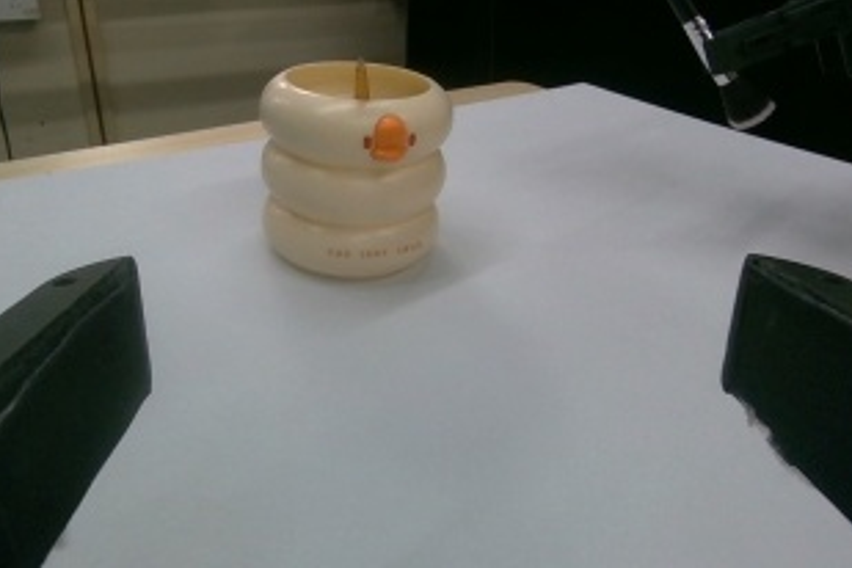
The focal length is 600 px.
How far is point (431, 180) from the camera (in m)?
0.320
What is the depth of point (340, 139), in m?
0.283
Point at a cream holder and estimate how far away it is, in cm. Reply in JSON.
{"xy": [357, 119], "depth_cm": 28.0}
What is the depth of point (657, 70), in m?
1.201
